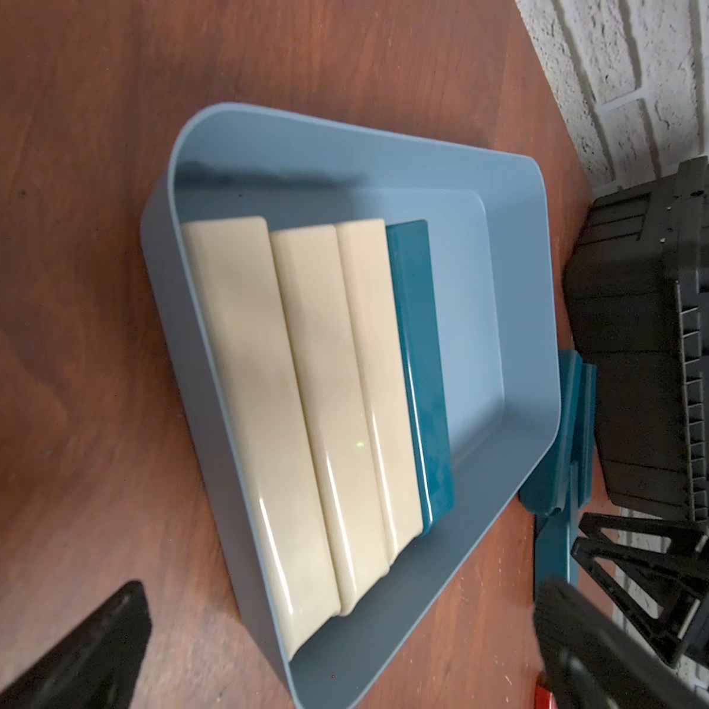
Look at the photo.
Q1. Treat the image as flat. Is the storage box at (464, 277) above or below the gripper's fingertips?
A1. above

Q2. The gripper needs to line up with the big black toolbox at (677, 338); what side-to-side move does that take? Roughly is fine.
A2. right 32 cm

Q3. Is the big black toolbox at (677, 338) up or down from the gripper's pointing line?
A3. down

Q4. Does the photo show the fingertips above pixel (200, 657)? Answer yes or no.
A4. yes

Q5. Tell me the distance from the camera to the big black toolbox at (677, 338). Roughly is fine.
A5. approximately 39 cm

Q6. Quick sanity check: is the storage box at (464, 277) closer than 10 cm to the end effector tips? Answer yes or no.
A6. no

